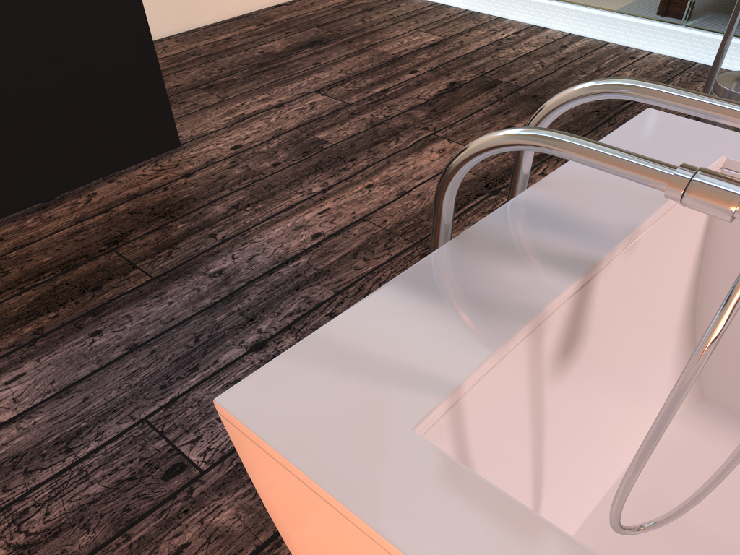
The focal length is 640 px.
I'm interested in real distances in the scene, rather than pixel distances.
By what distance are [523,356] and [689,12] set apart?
2909 millimetres

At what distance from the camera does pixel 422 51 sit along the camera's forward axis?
3.09 m

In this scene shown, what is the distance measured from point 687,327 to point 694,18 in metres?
2.49

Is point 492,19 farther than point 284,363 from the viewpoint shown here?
Yes

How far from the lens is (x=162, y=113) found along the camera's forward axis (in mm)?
2237

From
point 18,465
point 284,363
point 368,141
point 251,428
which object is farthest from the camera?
point 368,141

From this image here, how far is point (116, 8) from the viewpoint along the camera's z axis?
77.0 inches

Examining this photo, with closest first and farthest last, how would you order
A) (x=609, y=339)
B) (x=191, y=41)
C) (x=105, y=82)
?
1. (x=609, y=339)
2. (x=105, y=82)
3. (x=191, y=41)

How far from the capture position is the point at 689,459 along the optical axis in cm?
93

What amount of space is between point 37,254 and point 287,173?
0.82 meters

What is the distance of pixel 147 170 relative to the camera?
222 cm

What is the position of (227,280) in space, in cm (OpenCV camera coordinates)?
(-39, -6, 175)

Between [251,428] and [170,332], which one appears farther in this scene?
[170,332]

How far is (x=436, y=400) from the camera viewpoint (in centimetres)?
53

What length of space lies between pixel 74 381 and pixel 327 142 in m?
1.29

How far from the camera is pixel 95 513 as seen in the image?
1.23 meters

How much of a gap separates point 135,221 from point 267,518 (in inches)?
44.8

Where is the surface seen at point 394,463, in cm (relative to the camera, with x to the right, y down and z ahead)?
(2, 12, 48)

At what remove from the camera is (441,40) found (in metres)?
3.20

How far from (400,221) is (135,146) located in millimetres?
991

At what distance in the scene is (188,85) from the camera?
281 cm

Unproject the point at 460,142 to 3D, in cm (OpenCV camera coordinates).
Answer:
(33, -59, 235)

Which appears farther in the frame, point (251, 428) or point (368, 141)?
point (368, 141)
